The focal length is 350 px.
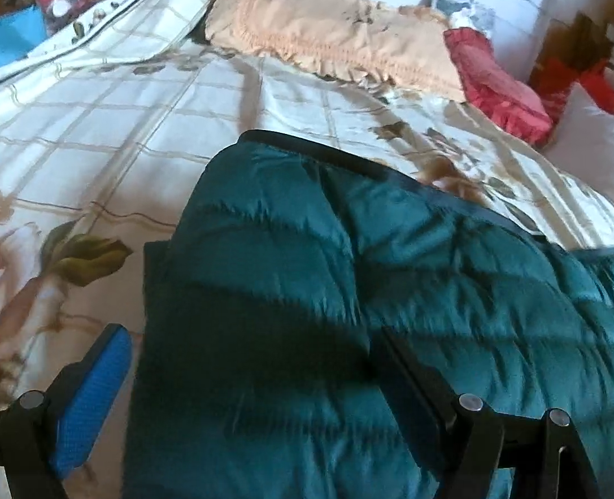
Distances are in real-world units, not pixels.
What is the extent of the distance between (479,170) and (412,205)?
0.346 meters

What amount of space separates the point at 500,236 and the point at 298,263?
115 mm

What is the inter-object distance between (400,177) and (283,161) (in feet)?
0.189

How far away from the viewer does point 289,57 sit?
691 mm

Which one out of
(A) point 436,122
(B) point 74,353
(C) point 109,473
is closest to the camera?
(C) point 109,473

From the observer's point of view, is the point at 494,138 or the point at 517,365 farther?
the point at 494,138

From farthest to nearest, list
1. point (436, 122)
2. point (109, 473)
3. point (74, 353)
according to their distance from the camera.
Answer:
point (436, 122) → point (74, 353) → point (109, 473)

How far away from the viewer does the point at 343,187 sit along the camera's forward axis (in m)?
0.153

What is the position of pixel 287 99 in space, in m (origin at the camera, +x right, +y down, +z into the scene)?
(-0.022, -0.200, 0.436)

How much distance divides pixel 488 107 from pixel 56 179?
0.890 meters

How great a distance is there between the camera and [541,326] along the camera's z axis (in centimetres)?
13.4

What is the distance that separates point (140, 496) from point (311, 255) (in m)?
0.109

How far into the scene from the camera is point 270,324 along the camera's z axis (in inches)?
4.72

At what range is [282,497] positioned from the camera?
0.293ft

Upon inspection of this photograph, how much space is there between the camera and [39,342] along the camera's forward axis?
0.517ft

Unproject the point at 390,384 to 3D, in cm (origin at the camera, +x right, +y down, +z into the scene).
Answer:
(2.6, 4.1, 9.9)

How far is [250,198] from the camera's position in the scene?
0.145m

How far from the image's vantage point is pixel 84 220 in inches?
8.92

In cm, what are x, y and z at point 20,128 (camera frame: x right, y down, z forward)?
(-33.3, -14.6, 29.0)

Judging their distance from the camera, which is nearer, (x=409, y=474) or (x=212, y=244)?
(x=409, y=474)

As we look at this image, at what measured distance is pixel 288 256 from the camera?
135mm

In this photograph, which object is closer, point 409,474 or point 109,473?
point 409,474

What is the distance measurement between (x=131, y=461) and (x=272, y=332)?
68 millimetres
